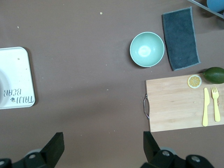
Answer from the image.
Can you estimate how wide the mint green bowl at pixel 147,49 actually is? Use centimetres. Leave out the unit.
13.0
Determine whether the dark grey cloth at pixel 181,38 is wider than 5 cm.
yep
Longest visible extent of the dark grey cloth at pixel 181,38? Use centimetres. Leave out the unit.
23.6
